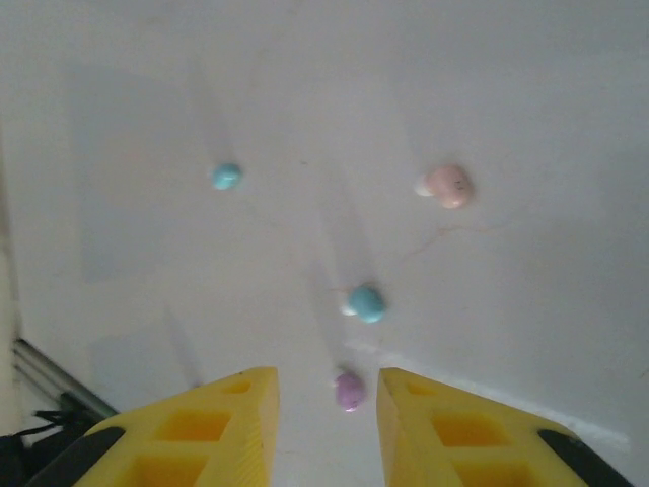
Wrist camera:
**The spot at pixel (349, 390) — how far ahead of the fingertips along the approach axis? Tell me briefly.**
Something like 112 millimetres.

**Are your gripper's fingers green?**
No, they're yellow.

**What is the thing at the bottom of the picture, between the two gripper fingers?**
It is a small, rounded purple object with a whitish bit at its upper left.

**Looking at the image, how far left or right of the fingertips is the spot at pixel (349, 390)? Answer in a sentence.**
I'd say 14 millimetres to the right.

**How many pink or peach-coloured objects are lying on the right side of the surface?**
There is one.

